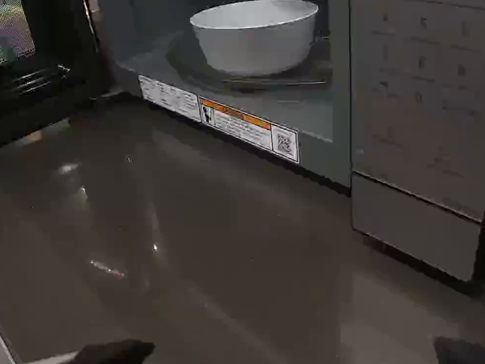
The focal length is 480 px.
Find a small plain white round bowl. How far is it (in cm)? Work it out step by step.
Location: (252, 38)
Endpoints: (199, 43), (313, 32)
Span in the image = √((313 - 199)² + (43 - 32)²) = 115 px
Actual span ≈ 10.1 cm
Depth = focal length × actual span / span in the image = 480 × 10.1 / 115 = 42.2 cm
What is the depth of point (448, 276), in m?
0.284
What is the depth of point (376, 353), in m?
0.244
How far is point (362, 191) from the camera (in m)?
0.285
